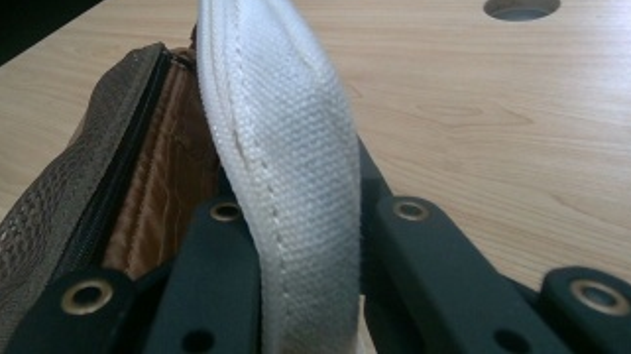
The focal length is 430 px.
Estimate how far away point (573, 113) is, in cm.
22.7
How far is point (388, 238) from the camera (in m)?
0.068
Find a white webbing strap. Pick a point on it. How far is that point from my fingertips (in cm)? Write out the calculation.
Where the fingertips would meet: pixel (290, 142), depth ~ 11.2 cm
White webbing strap: pixel (276, 105), depth ~ 7.2 cm
Forward = object depth - fingertip depth = 7.2 - 11.2 = -4.0 cm
Right of the fingertips ~ -0.6 cm
Down from the fingertips ~ -0.9 cm
Distance = sqrt(forward**2 + right**2 + down**2) = sqrt((-4.0)**2 + (-0.6)**2 + (-0.9)**2) = 4.1 cm
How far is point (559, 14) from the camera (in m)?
0.299
